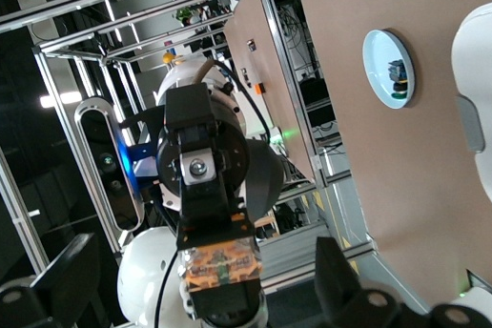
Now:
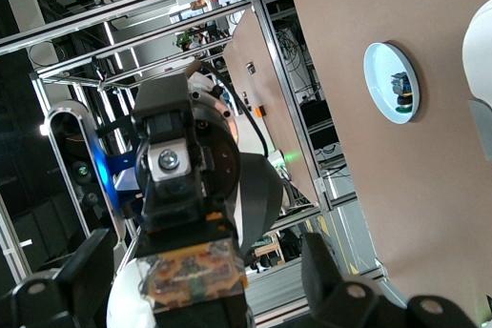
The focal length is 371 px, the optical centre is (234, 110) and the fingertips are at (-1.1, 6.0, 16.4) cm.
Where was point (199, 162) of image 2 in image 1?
[222, 167]
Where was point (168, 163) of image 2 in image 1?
[197, 170]
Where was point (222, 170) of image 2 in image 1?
[234, 164]
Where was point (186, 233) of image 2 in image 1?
[215, 230]
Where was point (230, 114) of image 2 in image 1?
[238, 108]
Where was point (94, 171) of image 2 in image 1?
[119, 162]
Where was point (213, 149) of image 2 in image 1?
[228, 149]
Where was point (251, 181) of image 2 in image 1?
[255, 167]
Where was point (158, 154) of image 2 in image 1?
[189, 163]
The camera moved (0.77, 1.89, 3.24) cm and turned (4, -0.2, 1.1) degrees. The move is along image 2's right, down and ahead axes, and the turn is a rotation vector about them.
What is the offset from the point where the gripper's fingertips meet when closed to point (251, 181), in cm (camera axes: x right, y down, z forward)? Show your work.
In image 1: (255, 167)
Lens distortion: small
Without the rotation = (255, 167) rotated by (-4, 0.2, -1.1) degrees = (258, 193)
Disparity in y = 193 - 181 = 12 px
Pixels from centre = 193 - 110 = 83 px
Depth = (focal length · move down - pixels from centre · move ahead) / disparity = (371 · 1.89 - 83 · 3.24) / 12 = (701.19 - 268.92) / 12 = 432.27 / 12 = 36.0 cm
Right of the camera = (x - centre x) · depth / focal length = (251 - 234) · 36.0 / 371 = 1.6 cm
Down from the camera = (y - centre y) · depth / focal length = (181 - 110) · 36.0 / 371 = 6.9 cm
Offset = (right, down, depth) - fingertips = (1.6, 6.9, 36.0) - (-1.1, 6.0, 16.4) = (2.7, 0.9, 19.6) cm
Between the fingers? no
